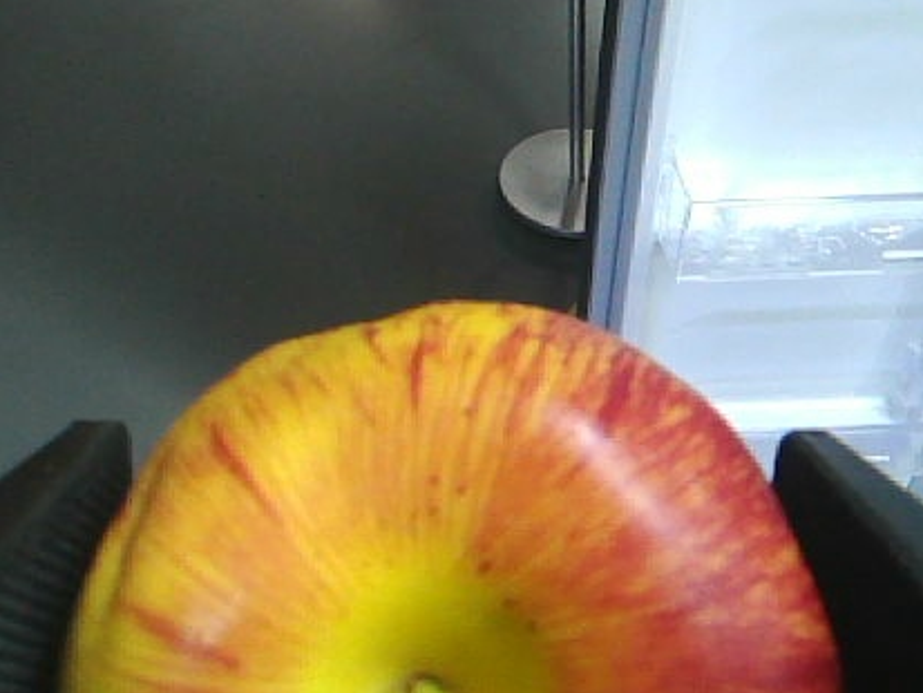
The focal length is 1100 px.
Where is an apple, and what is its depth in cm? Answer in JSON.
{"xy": [452, 555], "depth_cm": 8.6}
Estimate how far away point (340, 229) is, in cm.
189.7
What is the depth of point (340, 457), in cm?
8.8
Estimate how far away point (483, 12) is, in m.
2.398
